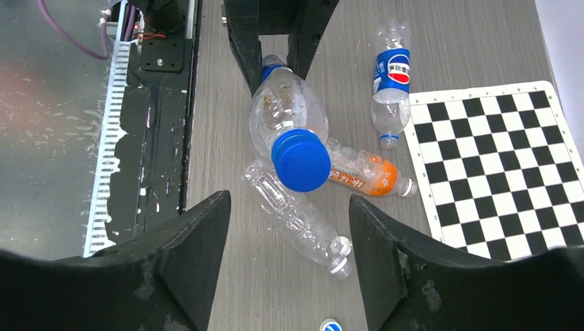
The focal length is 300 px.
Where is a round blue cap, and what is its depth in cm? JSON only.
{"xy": [301, 158], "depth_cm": 15.6}
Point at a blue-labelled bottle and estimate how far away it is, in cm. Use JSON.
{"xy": [390, 105], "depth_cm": 48.3}
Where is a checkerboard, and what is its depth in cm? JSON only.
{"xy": [497, 162], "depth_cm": 53.6}
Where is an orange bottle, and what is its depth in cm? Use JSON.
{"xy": [361, 169], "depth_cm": 44.1}
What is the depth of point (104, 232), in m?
0.43
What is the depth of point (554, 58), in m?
0.61
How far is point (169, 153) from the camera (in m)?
0.47
